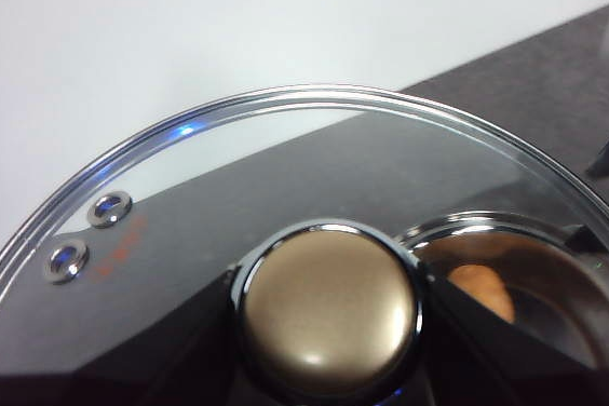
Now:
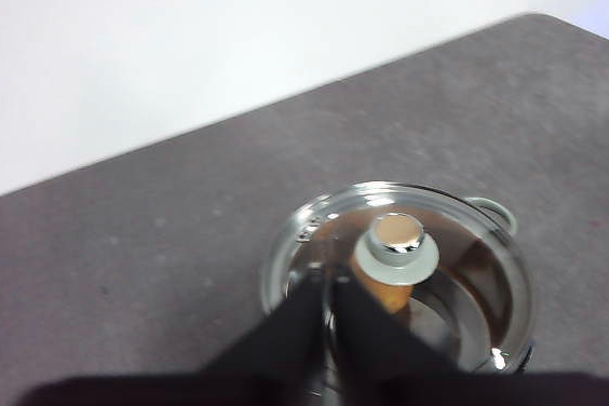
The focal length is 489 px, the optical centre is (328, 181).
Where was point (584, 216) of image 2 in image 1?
out of view
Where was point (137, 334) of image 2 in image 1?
hidden
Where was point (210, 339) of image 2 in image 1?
hidden
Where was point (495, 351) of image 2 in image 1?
hidden
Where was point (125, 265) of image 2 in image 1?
hidden
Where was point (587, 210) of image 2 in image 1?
out of view
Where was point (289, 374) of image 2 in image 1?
on the gripper
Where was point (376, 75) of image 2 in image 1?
[466, 73]
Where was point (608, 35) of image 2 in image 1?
out of view
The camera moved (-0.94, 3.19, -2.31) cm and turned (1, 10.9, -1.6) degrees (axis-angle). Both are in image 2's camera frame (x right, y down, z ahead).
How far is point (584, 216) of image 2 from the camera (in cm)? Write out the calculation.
In image 1: out of view, so can't triangulate
Depth by eye: about 65.4 cm
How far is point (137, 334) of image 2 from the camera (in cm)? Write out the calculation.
In image 1: hidden, so can't triangulate
Depth by eye: about 56.3 cm
